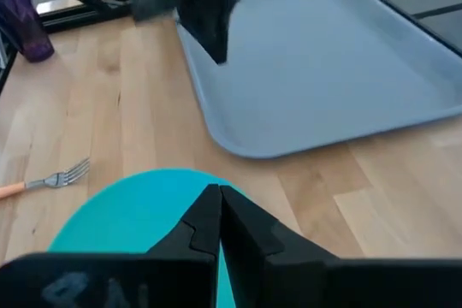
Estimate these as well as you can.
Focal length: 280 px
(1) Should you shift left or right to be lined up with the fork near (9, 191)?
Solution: left
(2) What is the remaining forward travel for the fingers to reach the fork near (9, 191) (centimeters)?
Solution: approx. 22.7 centimeters
